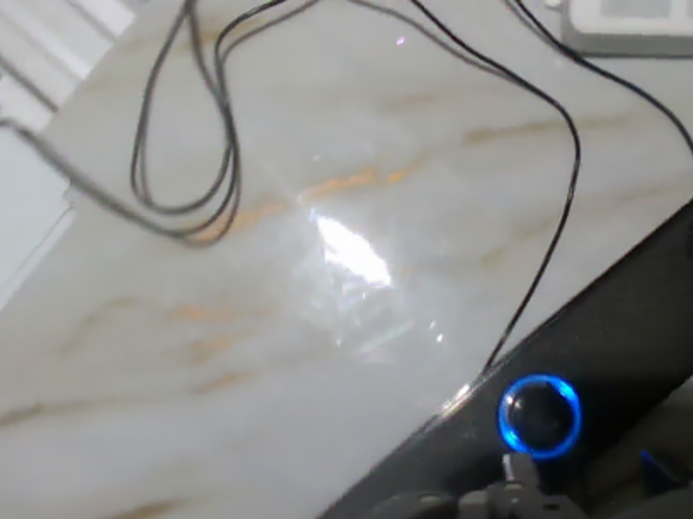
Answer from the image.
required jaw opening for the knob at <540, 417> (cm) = 4
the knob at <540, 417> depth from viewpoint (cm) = 33
